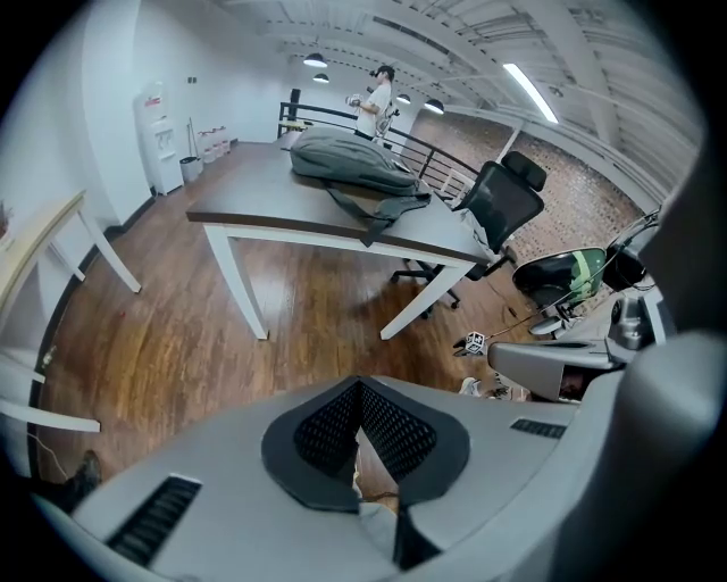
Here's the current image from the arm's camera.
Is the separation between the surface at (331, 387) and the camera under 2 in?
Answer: no
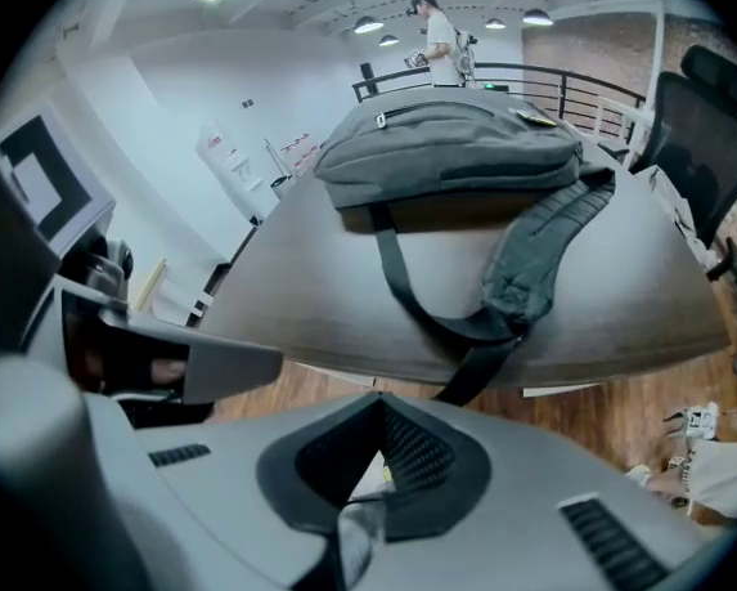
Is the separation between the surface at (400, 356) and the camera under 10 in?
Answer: yes
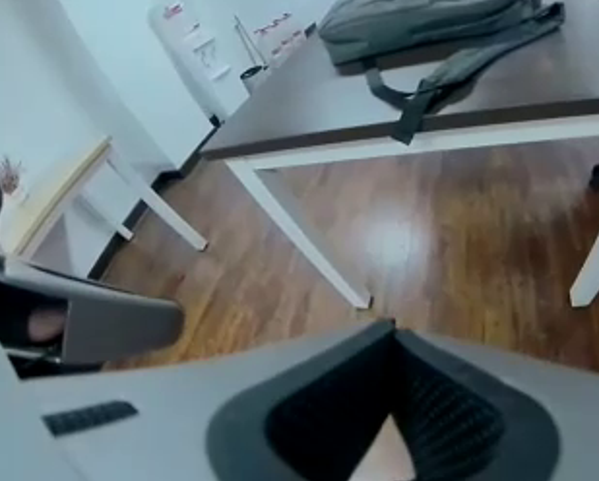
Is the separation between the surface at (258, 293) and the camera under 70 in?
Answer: yes
